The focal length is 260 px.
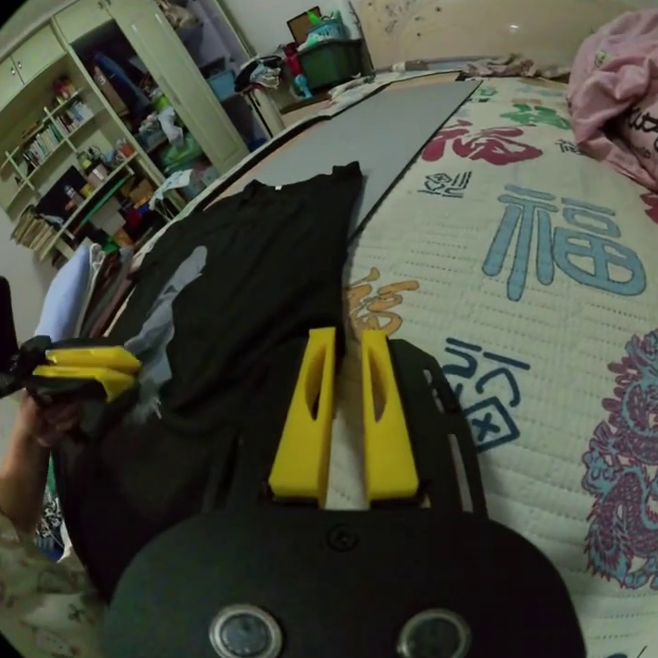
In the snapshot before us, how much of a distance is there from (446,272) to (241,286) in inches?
8.82

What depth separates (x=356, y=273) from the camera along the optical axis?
24.6cm

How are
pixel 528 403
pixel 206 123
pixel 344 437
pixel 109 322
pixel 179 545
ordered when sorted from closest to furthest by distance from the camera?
1. pixel 179 545
2. pixel 528 403
3. pixel 344 437
4. pixel 109 322
5. pixel 206 123

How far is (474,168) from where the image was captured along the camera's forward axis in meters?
0.276

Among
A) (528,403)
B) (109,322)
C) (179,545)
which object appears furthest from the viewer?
(109,322)

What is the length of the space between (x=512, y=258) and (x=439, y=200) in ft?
0.406

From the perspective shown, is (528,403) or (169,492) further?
(169,492)

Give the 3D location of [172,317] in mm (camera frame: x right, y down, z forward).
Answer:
(-220, -16, 329)

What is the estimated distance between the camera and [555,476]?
0.095 meters

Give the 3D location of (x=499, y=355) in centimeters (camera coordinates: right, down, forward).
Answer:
(11.1, 1.7, 14.7)

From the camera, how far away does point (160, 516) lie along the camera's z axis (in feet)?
0.608

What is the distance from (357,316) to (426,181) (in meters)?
0.225

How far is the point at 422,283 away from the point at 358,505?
0.173 meters

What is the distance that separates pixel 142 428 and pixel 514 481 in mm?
355

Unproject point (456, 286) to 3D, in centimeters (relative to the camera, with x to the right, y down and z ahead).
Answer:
(10.2, -3.5, 19.2)

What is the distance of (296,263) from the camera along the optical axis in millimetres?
267

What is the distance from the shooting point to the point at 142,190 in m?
1.932

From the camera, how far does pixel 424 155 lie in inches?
13.62

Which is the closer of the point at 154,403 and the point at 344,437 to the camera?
the point at 344,437

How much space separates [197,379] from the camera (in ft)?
0.776

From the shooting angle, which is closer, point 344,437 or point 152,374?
point 344,437

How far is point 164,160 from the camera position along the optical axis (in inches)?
76.08

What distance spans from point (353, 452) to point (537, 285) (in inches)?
7.31
